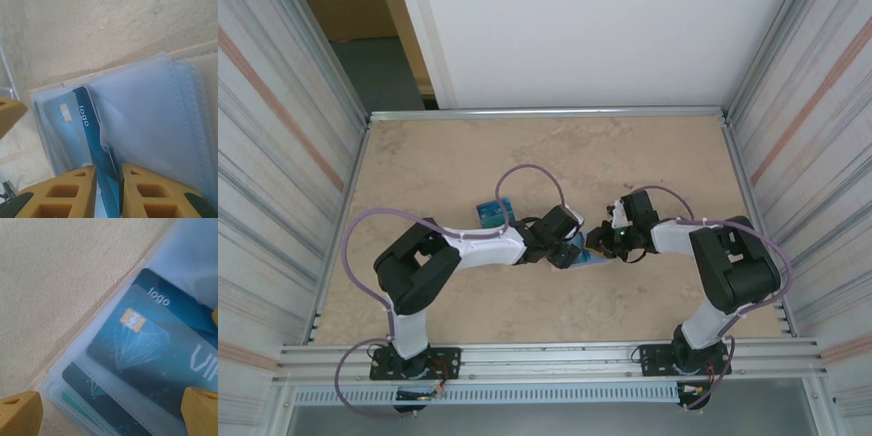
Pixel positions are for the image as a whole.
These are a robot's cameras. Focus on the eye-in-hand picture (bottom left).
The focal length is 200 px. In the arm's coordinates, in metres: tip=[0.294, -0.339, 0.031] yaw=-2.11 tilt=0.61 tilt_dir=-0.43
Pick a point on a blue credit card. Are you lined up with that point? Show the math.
Blue credit card: at (168, 351)
Where the gripper would land if it went straight down: (113, 392)
Error right in the image ≈ 0.030 m
Error up in the image ≈ 0.022 m
Image right, in the arm's axes = (cos(yaw), sin(yaw)) = (cos(-2.11), sin(-2.11)) = (-0.513, -0.858)
Image up, in the arm's axes = (-sin(yaw), cos(yaw)) = (0.858, -0.513)
Move = error right × image right + error up × image up = 0.030 × (-0.513, -0.858) + 0.022 × (0.858, -0.513) = (0.003, -0.037) m
Goal = tip + move = (0.294, -0.339) + (0.003, -0.037) = (0.297, -0.376) m
Length of the move = √(0.003² + (-0.037)²) = 0.037 m
Lined up (within 0.02 m)? 0.037 ≥ 0.02, so no
